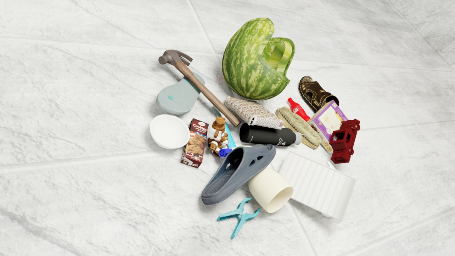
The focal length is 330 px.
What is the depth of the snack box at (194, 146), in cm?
91.2
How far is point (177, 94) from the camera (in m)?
0.970
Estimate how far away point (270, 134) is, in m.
1.018
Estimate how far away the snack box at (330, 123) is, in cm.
118.0
